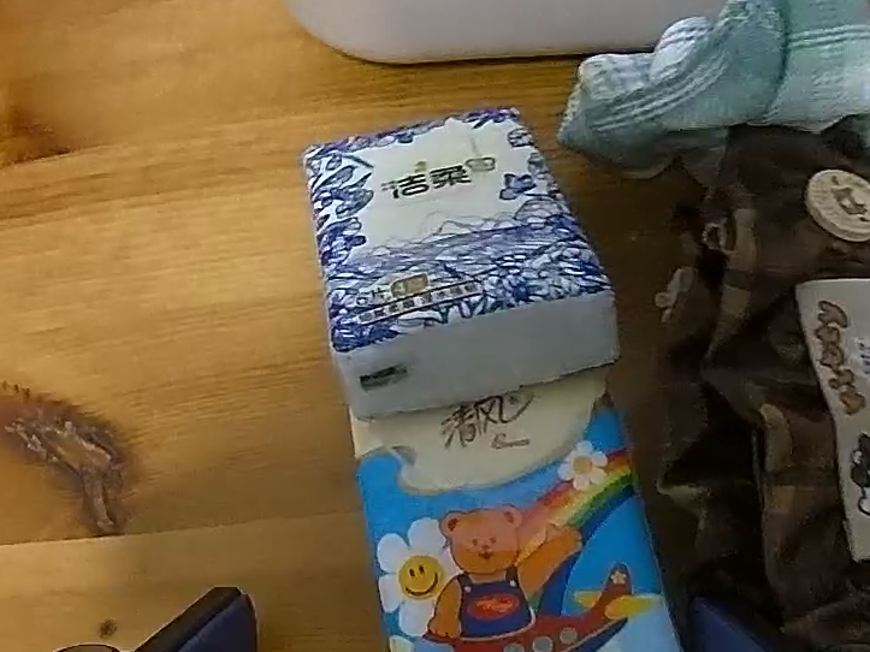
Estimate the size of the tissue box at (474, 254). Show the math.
Real span ≈ 4.0 cm
Endpoints: (324, 287), (582, 232)
Span in pixels = √((582 - 324)² + (287 - 232)²) = 264 px
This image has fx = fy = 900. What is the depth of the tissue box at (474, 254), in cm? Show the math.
Depth = focal length × real span / span in pixels = 900 × 4.0 / 264 = 13.6 cm
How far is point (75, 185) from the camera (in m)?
0.184
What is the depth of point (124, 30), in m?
0.198
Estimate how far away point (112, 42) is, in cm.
19.7
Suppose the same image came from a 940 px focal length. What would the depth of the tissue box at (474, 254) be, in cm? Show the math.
Depth = focal length × real span / span in pixels = 940 × 4.0 / 264 = 14.2 cm
